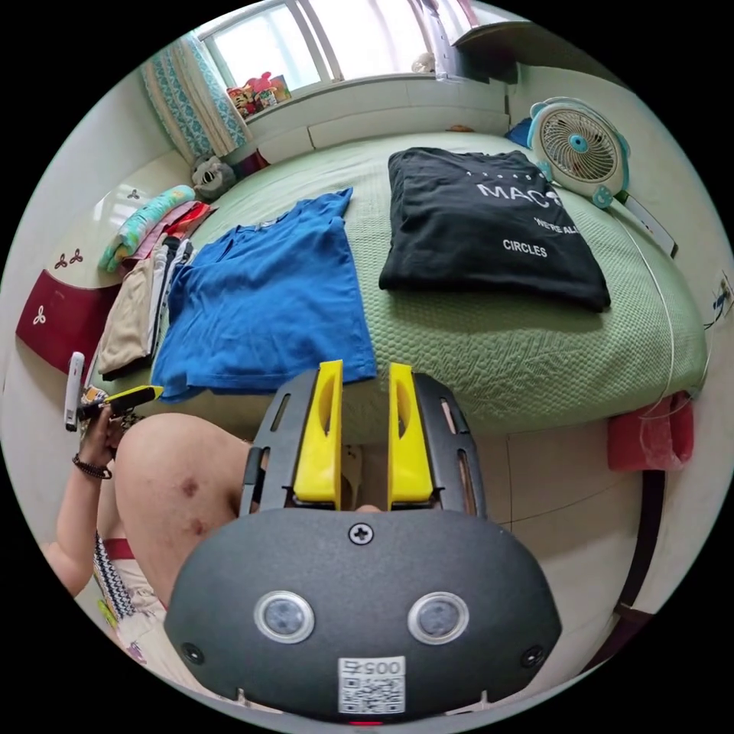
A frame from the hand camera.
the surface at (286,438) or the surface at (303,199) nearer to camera The nearer one is the surface at (286,438).
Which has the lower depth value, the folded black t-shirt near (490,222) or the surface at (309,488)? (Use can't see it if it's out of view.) I'd say the surface at (309,488).
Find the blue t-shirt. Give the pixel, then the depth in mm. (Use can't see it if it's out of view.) (267,306), 270 millimeters
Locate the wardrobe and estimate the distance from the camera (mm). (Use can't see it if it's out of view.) can't see it
